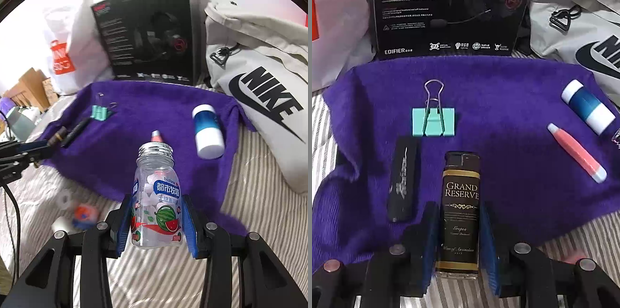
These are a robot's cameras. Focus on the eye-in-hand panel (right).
depth of the Grand Reserve lighter at 461,210
Along the camera's viewing axis, the Grand Reserve lighter at 461,210 is 11.7 cm out.
Not the pixel distance, the real one: how far is the purple towel at 514,105 from the Grand Reserve lighter at 461,210?
Measured in 3D, the distance from the purple towel at 514,105 to the Grand Reserve lighter at 461,210 is 17.5 cm.
Straight-line distance, the pink tube at 576,153 to the grey Nike bag at 613,48?
The distance separating the pink tube at 576,153 and the grey Nike bag at 613,48 is roughly 18.2 cm.
